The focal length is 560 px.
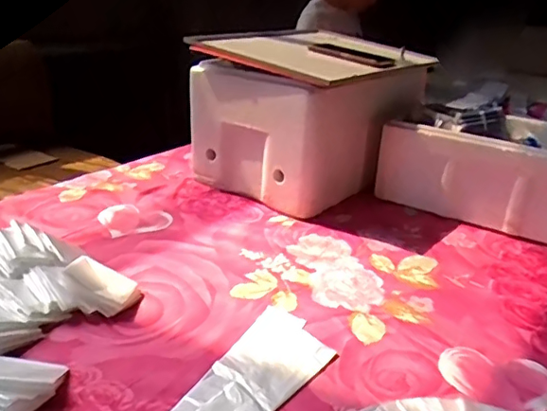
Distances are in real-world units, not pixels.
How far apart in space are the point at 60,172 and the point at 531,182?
49.25 inches

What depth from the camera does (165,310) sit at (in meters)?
0.695

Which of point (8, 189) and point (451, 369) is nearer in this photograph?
point (451, 369)

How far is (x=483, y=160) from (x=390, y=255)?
0.218 metres

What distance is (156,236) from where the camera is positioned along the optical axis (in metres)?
0.872

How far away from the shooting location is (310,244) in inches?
34.36

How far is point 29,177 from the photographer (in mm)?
1497

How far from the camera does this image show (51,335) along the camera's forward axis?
64.1cm

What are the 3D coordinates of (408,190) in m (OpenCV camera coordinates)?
(0.239, -0.026, 0.990)

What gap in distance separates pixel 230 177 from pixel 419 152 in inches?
13.12

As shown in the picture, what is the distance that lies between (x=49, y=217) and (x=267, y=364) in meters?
0.478

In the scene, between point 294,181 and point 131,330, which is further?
point 294,181

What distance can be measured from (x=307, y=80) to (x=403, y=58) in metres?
0.330

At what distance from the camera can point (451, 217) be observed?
0.977 metres

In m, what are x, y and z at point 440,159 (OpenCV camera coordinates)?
(0.270, -0.074, 0.902)

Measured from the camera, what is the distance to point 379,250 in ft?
2.840

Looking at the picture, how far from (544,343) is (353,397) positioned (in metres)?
0.265

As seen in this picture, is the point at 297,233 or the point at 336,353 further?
the point at 297,233

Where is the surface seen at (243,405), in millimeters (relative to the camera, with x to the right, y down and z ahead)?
(-29, 197, 550)

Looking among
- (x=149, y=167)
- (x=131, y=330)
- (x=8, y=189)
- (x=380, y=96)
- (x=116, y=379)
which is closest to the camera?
(x=116, y=379)

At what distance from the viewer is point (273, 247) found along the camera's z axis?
85.4 centimetres

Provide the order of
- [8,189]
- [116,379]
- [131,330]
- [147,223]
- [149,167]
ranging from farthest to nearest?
[8,189] > [149,167] > [147,223] > [131,330] > [116,379]

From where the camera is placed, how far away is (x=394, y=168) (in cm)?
97.6
